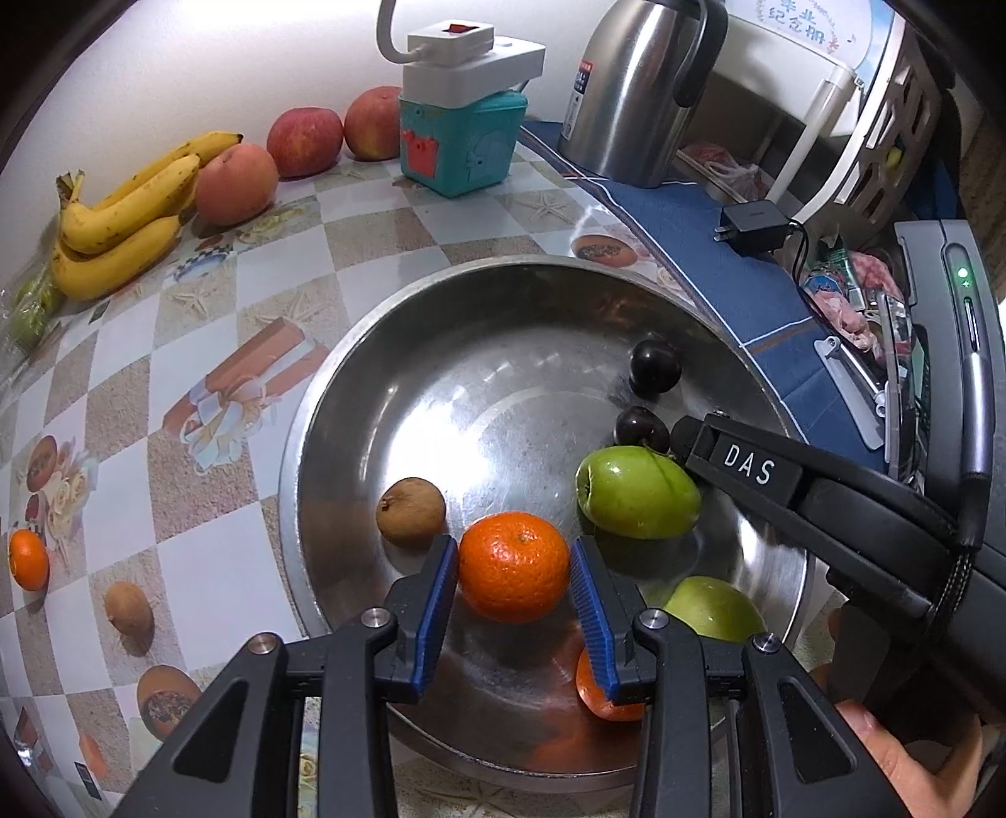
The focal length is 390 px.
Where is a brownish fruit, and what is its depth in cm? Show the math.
Position in the image: (410, 515)
Opposite edges: (402, 546), (419, 478)
Apparent span = √((419 - 402)² + (546 - 478)²) = 70 px
Actual span ≈ 2.5 cm
Depth = focal length × actual span / apparent span = 390 × 2.5 / 70 = 13.9 cm
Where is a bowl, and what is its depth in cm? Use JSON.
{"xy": [487, 376], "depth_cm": 18.5}
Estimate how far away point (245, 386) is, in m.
0.16
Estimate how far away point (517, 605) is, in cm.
11.3
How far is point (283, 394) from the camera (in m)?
0.16
